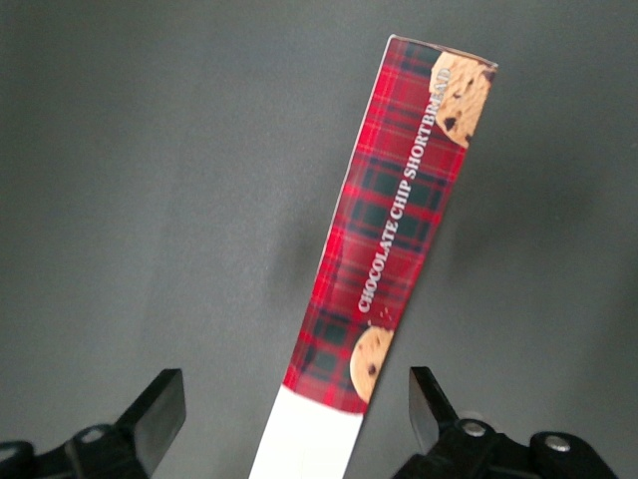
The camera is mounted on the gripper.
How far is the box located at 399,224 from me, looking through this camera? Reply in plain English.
Depth: 18.2 centimetres.
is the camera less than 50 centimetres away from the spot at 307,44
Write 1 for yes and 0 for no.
1
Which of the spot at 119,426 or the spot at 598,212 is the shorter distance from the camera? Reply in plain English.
The spot at 119,426, I think.
